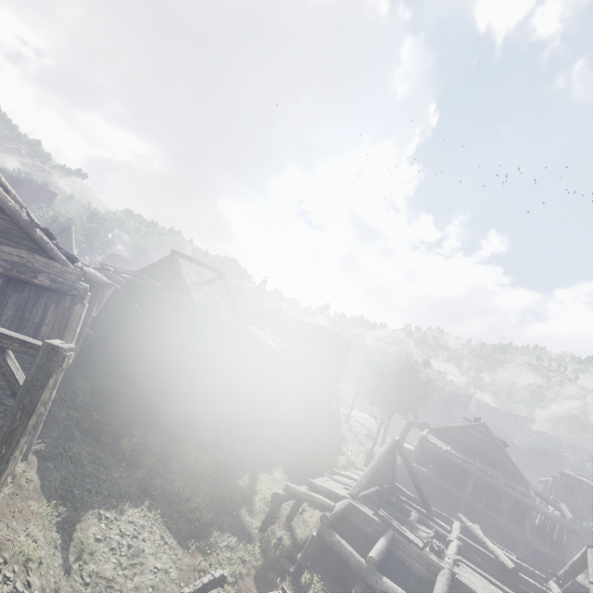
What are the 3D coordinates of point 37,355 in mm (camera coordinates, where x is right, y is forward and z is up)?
(-3596, 4117, -817)

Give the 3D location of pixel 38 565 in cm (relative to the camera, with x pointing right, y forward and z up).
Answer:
(-630, 724, -657)

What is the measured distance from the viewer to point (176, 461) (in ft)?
49.1

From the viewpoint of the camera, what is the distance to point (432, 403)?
239 ft

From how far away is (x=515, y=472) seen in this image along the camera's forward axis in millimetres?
26016

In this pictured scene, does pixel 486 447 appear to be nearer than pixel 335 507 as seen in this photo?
No

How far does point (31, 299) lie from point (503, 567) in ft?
78.9

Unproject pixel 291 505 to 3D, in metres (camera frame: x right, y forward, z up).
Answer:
(-0.29, 17.12, -12.07)

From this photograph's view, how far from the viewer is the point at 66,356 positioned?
4.23 m

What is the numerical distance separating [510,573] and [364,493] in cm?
768

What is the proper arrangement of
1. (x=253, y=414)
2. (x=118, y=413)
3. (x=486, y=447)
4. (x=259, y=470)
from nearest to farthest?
(x=118, y=413) → (x=259, y=470) → (x=253, y=414) → (x=486, y=447)

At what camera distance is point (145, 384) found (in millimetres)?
18359

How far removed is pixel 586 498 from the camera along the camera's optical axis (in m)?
28.1

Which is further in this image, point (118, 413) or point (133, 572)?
point (118, 413)

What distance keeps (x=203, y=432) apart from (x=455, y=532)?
15.5 m

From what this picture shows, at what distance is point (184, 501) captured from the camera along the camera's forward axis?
13.0 meters

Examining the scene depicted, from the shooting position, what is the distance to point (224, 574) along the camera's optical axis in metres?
10.1

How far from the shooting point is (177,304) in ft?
65.6

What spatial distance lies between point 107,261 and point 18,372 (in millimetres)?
59673

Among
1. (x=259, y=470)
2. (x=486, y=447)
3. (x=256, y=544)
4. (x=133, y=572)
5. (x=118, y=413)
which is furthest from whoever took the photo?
(x=486, y=447)

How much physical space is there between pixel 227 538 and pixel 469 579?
998 centimetres

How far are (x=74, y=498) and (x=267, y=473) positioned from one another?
36.2 ft

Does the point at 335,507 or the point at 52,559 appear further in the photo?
the point at 335,507
